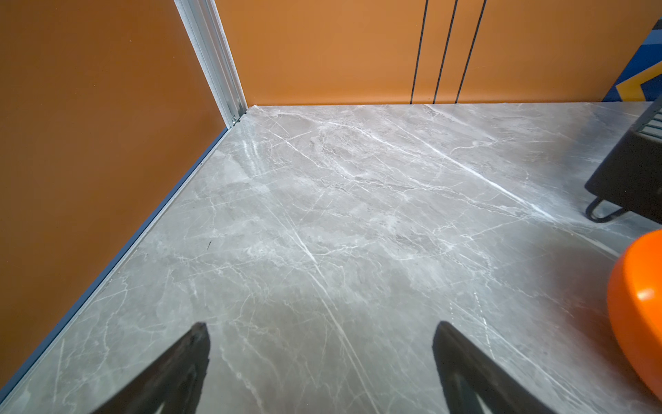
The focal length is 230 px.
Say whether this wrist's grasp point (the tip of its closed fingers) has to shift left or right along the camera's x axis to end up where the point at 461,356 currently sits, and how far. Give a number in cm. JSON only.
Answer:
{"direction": "right", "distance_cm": 4.8}

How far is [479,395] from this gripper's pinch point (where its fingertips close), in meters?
0.054

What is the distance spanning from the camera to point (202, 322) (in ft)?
0.590

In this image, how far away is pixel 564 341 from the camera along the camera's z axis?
14.7 centimetres

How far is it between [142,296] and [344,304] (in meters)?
0.174

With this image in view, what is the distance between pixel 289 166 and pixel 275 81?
21.8cm

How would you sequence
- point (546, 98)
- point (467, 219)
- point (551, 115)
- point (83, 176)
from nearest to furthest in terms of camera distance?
1. point (467, 219)
2. point (83, 176)
3. point (551, 115)
4. point (546, 98)

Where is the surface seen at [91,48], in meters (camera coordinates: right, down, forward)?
(-0.243, -0.152, 0.242)

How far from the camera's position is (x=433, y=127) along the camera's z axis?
12.66 inches

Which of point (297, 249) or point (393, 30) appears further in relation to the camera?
point (393, 30)

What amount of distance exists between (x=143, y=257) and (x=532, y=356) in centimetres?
32.1

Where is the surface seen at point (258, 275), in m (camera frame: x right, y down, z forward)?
(-0.057, 0.058, 0.202)

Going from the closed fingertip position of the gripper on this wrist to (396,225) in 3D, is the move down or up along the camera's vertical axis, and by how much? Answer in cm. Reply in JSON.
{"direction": "up", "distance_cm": 3.1}

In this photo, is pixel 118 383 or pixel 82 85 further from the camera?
pixel 82 85

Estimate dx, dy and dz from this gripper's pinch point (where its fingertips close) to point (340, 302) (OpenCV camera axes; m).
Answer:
(0.012, 0.021, 0.083)

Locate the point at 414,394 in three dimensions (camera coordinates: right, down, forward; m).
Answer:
(0.054, 0.107, 0.138)

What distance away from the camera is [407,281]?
183mm

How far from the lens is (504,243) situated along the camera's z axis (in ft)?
0.640

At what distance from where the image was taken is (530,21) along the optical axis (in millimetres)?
311

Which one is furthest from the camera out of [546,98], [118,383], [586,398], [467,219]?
[546,98]

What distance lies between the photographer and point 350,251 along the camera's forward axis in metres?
0.207

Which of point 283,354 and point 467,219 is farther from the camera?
point 467,219

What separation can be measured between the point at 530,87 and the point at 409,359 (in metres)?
0.431

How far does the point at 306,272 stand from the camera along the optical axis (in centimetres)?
19.8

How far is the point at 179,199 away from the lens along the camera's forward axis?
0.917ft

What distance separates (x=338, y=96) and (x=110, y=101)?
32.5 cm

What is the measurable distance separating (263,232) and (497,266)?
0.205 meters
